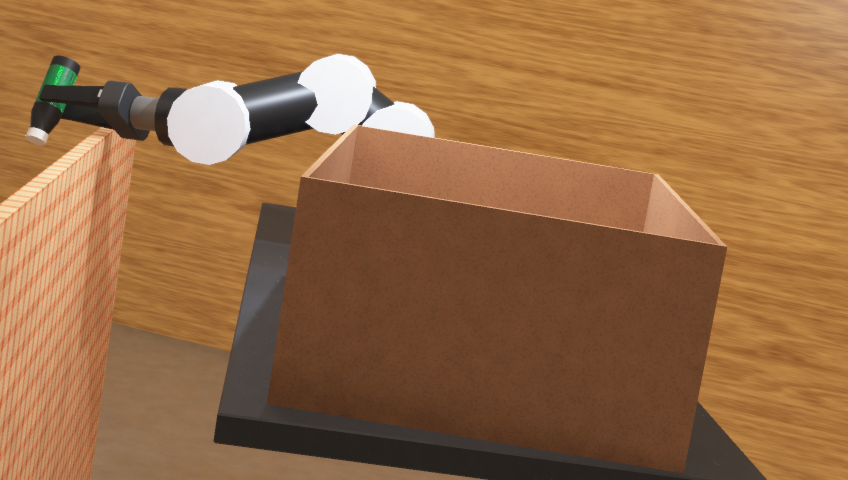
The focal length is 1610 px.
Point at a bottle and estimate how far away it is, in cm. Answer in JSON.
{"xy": [51, 110], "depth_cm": 230.7}
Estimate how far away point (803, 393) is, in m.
4.47
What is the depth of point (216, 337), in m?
5.07
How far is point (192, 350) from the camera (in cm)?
499.5
